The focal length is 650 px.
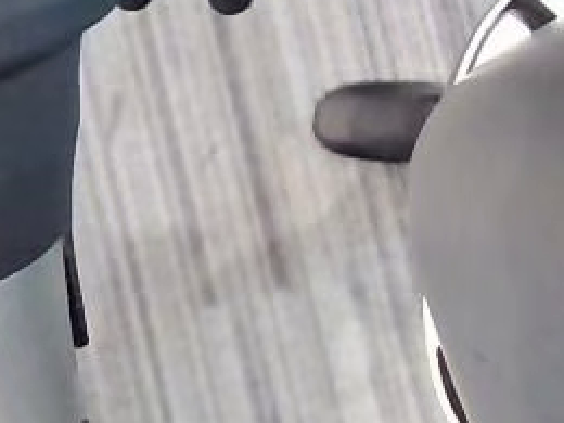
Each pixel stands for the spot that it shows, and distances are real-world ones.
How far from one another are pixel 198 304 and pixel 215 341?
0.034 m

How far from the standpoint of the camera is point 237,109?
0.560 m

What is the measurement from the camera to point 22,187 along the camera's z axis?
0.184 feet

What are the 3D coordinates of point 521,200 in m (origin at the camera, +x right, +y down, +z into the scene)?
(0.049, -0.003, 0.157)

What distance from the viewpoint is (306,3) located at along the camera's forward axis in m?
0.550

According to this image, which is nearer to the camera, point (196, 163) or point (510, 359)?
point (510, 359)

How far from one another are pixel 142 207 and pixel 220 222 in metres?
0.070

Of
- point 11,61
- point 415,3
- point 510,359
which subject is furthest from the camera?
point 415,3

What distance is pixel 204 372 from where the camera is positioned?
1.895 feet

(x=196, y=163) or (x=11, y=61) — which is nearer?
(x=11, y=61)

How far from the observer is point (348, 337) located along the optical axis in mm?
570

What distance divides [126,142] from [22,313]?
1.717 ft

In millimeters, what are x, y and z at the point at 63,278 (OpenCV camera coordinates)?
(-23, 7, 67)

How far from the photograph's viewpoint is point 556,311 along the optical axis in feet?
0.486

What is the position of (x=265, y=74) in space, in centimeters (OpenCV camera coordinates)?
(-1.3, -11.6, 55.7)

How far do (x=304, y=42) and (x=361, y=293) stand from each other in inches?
8.26

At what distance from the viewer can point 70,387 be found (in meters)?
0.072

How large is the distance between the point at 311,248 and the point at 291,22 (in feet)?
0.617

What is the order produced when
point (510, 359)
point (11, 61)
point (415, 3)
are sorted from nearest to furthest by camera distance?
point (11, 61) < point (510, 359) < point (415, 3)

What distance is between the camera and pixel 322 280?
567mm

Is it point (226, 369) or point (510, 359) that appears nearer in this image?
point (510, 359)

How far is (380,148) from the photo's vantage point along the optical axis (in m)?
0.547
